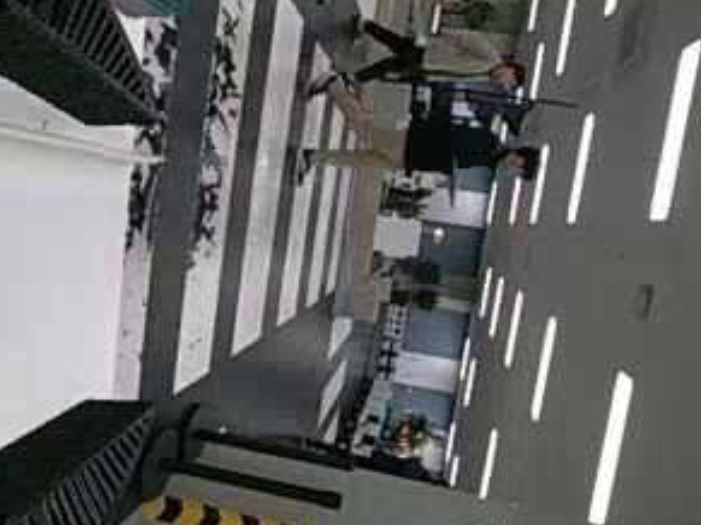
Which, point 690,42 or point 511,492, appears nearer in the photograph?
point 690,42

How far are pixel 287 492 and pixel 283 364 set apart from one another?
2.302m

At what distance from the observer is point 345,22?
4.815 m

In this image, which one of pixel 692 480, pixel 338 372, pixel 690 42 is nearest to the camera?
pixel 692 480

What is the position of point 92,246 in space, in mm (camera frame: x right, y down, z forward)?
(-274, -17, 549)

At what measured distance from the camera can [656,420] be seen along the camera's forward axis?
3.355m

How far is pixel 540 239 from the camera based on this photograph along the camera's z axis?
7.684 metres

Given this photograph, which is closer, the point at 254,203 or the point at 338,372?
the point at 254,203

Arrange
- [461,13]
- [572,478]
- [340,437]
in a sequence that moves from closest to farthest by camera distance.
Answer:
1. [572,478]
2. [340,437]
3. [461,13]

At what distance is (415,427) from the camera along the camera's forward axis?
1091.8 centimetres

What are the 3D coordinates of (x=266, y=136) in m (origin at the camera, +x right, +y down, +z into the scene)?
(-0.522, -0.784, 3.228)

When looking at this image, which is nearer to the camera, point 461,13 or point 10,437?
point 10,437

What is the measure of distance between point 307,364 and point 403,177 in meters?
4.785

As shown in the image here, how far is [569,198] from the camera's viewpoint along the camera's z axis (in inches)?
255.90

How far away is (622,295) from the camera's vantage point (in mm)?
4274

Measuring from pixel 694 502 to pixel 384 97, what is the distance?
522.8cm

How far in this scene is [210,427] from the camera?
3.026 metres

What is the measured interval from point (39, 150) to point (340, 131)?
16.529 feet

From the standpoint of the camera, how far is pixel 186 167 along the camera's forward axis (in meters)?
2.284

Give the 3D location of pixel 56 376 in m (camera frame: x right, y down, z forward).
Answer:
(-0.297, 0.116, 0.521)

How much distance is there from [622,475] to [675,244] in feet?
5.481

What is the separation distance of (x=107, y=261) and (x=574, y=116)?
734.4cm

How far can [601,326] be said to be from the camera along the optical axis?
15.250ft
